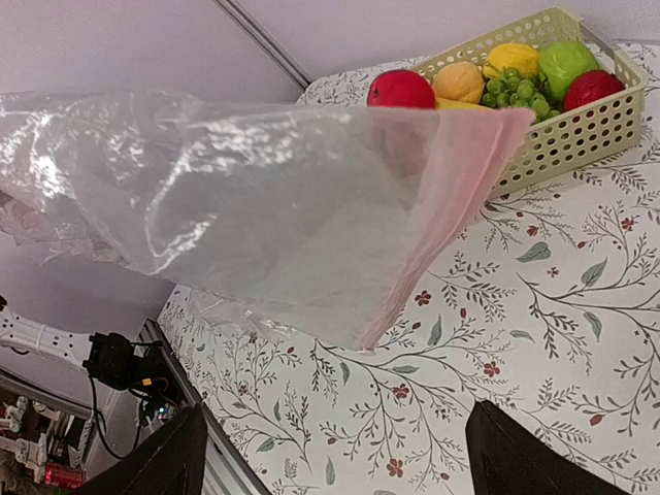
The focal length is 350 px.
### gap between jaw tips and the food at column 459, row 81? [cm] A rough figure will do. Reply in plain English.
Estimated at 40 cm.

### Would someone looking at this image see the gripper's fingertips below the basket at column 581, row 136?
Yes.

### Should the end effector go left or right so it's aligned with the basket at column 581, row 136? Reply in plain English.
For the basket, it's right.

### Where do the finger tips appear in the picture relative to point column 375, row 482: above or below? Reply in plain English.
In the picture, the finger tips are above point column 375, row 482.

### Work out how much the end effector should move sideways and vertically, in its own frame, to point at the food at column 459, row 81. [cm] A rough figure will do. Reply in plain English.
Shift 15 cm right and 11 cm up.

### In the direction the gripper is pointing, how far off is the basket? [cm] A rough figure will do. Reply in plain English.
21 cm or so.

